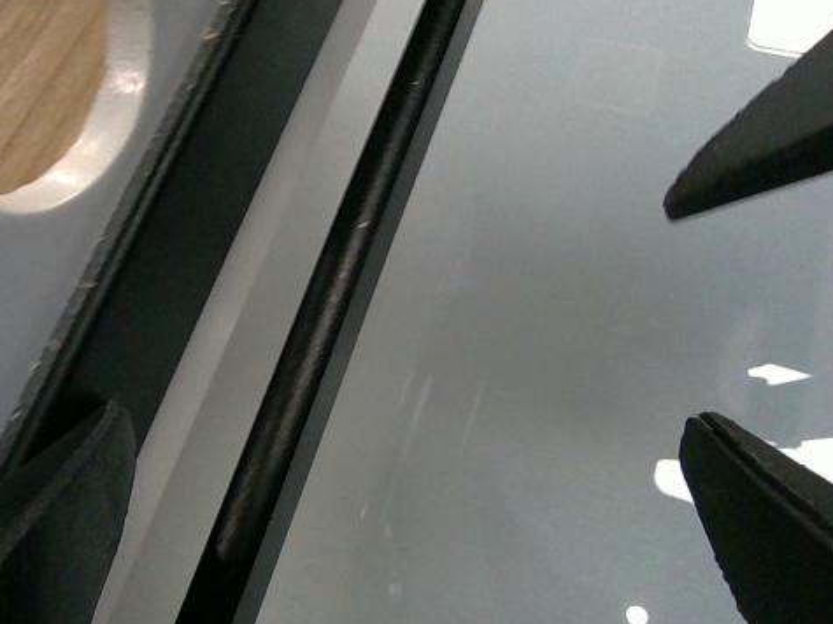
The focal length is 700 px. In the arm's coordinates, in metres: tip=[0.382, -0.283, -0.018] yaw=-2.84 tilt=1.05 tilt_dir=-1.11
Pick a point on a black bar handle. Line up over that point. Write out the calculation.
Black bar handle: pixel (337, 277)
Going straight down, the gripper lands at: (469, 570)
Gap right in the image: about -0.006 m
Gap up in the image: about 0.018 m
Image right, in the arm's axes = (cos(yaw), sin(yaw)) = (cos(-2.84), sin(-2.84)) = (-0.955, -0.297)
Image up, in the arm's axes = (-sin(yaw), cos(yaw)) = (0.297, -0.955)
Move = gap right * image right + gap up * image up = -0.006 * (-0.955, -0.297) + 0.018 * (0.297, -0.955) = (0.011, -0.015) m
Target = tip + move = (0.382, -0.283) + (0.011, -0.015) = (0.393, -0.298) m
Distance to move = sqrt(0.011^2 + (-0.015)^2) = 0.019 m
Already lined up (within 0.02 m)? 0.019 < 0.02, so yes
